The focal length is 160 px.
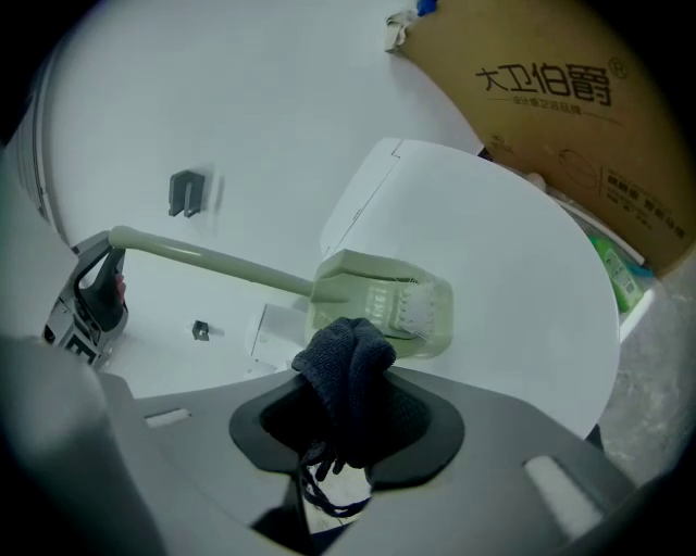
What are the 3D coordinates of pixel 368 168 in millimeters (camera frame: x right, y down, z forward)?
(56, -327, 413)

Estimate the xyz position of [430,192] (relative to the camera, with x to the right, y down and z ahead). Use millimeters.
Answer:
(124, -137, 215)

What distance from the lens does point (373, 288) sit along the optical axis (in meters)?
0.15

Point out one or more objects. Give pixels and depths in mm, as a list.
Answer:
- dark blue cloth [346,365]: 87 mm
- pale green toilet brush [381,308]: 144 mm

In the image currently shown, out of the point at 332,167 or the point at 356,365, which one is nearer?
the point at 356,365

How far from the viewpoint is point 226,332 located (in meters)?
1.23

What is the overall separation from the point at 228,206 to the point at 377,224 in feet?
2.13

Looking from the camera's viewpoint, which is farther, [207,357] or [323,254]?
[207,357]

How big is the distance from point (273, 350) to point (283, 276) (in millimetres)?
842

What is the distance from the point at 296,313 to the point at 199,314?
90.2 cm

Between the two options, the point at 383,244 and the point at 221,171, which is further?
the point at 221,171

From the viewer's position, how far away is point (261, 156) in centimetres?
46.1

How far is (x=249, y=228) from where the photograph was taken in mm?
657

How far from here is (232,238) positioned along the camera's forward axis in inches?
26.38

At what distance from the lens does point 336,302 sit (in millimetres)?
149

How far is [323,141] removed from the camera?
1.529 ft

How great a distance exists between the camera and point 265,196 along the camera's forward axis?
0.57m

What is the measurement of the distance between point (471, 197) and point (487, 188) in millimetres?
22
